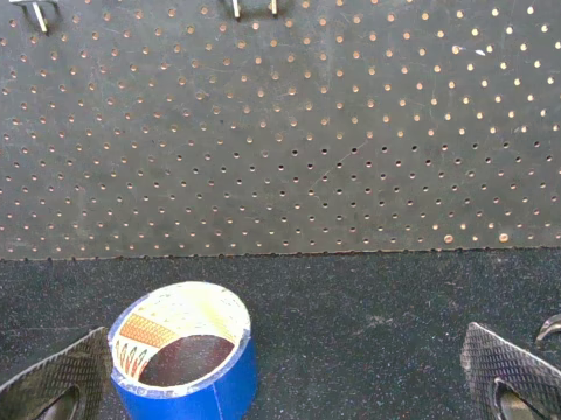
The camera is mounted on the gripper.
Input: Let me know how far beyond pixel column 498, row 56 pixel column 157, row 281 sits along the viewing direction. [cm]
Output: 7.4
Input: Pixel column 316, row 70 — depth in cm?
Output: 30.0
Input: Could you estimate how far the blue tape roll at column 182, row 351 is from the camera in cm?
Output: 28.4
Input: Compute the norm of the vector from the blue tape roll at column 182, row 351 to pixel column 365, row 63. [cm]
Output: 25.9
